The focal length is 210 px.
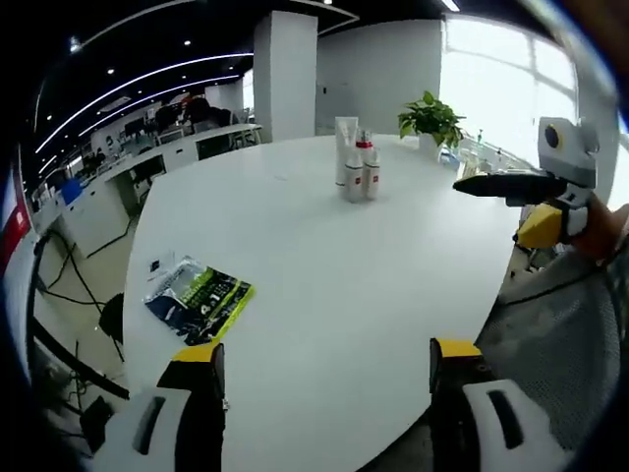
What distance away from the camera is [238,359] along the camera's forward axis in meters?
0.18

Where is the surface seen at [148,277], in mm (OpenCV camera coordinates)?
(-301, 50, 260)

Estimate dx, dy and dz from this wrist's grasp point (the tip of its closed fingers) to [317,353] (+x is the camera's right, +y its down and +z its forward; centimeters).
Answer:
(-0.4, 5.8, 7.2)

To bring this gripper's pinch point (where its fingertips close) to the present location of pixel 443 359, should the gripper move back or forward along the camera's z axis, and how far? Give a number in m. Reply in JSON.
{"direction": "back", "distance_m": 0.051}

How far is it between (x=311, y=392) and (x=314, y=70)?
10.505 ft

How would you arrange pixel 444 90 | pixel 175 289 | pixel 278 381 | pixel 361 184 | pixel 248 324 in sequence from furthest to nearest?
1. pixel 444 90
2. pixel 361 184
3. pixel 175 289
4. pixel 248 324
5. pixel 278 381

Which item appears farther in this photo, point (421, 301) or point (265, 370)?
point (421, 301)

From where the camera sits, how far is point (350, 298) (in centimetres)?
25.3

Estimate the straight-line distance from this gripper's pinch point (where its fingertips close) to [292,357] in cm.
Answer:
9.7

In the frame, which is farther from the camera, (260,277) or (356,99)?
(356,99)

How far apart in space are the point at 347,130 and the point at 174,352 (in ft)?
1.55

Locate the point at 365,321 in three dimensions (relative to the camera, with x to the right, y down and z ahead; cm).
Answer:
(4.8, 8.3, 22.7)

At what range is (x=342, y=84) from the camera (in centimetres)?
256.9

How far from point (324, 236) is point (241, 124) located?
122.97 inches

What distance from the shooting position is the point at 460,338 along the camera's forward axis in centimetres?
19.8

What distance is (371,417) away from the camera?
141 mm

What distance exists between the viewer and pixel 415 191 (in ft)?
1.71

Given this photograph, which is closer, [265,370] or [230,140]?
[265,370]

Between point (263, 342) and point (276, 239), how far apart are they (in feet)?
0.60

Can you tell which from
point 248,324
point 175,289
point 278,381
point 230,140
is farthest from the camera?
point 230,140

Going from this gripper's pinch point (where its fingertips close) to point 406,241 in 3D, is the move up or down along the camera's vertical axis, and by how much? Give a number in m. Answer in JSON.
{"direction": "up", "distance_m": 0.064}

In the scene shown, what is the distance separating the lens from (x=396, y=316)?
23.1cm

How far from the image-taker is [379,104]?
2336 millimetres

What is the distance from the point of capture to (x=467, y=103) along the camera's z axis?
1.48 metres

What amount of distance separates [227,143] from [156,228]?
2.83 metres

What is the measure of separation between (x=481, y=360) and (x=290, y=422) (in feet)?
0.54

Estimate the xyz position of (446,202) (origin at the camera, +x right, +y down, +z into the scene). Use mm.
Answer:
(335, -128, 486)
